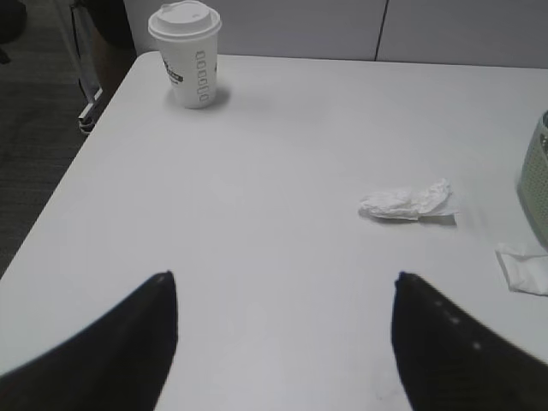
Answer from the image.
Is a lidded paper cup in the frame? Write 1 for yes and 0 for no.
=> 1
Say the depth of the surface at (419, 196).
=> 0.472 meters.
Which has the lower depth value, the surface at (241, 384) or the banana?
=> There isn't a banana in this view.
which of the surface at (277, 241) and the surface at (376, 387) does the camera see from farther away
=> The surface at (277, 241).
